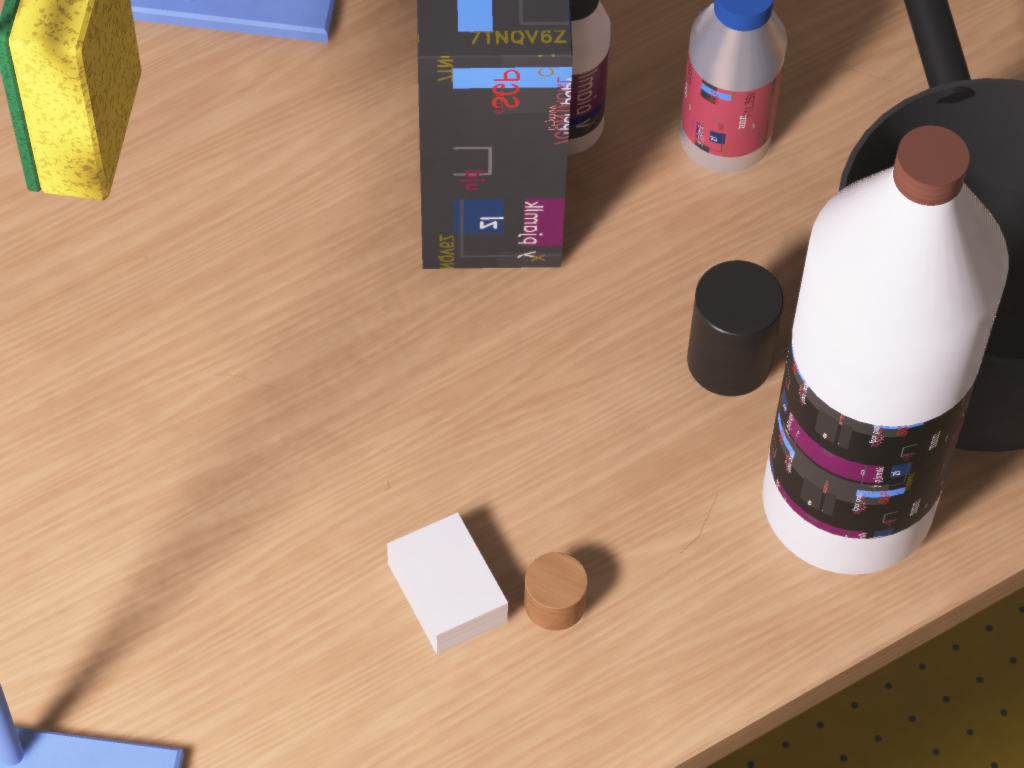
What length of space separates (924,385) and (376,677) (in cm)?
31.9

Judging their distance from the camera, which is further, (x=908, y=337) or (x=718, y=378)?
(x=718, y=378)

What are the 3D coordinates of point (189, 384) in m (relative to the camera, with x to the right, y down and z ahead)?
(-0.167, 0.000, 1.528)

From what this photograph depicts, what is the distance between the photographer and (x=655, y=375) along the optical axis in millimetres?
1535

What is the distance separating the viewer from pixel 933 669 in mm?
2300

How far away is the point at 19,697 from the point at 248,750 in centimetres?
11.6

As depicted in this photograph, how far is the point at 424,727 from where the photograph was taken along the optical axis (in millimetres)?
1435

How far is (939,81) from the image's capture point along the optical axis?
1517mm

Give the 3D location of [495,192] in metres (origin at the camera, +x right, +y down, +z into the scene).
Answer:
(-0.008, -0.098, 1.501)

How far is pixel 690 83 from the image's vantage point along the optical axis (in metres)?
1.552

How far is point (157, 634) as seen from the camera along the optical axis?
1.458 metres

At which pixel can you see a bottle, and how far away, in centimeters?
(883, 358), 129.4 centimeters

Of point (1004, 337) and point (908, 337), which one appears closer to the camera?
point (908, 337)

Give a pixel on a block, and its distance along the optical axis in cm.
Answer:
(447, 583), 144.9 cm

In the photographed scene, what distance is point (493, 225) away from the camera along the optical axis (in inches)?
60.15

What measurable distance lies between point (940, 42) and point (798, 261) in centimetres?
14.0

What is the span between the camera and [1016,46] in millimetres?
1642

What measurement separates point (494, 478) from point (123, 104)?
310mm

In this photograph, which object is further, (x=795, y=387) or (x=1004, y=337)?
(x=1004, y=337)
